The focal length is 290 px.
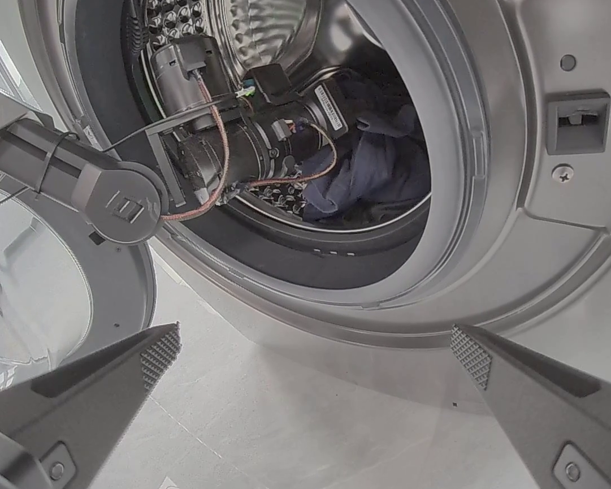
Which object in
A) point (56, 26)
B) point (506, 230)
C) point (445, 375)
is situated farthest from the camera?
point (445, 375)

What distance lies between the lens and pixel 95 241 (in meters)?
0.300

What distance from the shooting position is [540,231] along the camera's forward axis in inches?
4.28

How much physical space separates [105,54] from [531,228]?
12.44 inches

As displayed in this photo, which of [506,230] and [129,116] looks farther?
[129,116]

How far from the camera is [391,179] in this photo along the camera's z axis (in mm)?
282

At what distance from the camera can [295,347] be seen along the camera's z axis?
484 millimetres

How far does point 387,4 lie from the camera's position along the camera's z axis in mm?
67

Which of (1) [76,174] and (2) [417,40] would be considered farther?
(1) [76,174]

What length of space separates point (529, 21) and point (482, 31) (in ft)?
0.048

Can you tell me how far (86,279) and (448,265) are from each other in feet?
1.272

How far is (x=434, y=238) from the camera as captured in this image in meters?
0.141

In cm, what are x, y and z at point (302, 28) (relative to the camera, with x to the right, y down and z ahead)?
(-0.6, -29.3, 33.2)

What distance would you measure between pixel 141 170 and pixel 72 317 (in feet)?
1.008

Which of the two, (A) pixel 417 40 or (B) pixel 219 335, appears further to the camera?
(B) pixel 219 335

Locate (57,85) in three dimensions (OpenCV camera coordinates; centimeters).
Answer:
(-26.1, -15.0, 21.8)

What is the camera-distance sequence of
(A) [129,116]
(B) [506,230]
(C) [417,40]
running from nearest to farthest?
1. (C) [417,40]
2. (B) [506,230]
3. (A) [129,116]

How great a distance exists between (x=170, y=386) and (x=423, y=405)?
1.825 feet

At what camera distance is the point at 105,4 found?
0.138 meters

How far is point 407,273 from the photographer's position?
6.99 inches

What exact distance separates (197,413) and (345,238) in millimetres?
547

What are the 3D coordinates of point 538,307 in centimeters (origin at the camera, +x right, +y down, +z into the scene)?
(13.3, 4.3, 14.4)

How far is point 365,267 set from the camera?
0.249 metres
